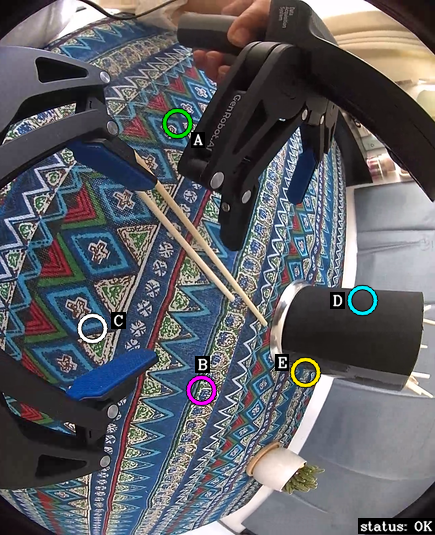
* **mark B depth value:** 6.2 inches
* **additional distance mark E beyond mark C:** 6.9 inches
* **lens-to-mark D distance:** 6.4 inches
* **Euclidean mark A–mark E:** 14.8 inches
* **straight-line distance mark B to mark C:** 4.2 inches
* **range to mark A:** 5.5 inches
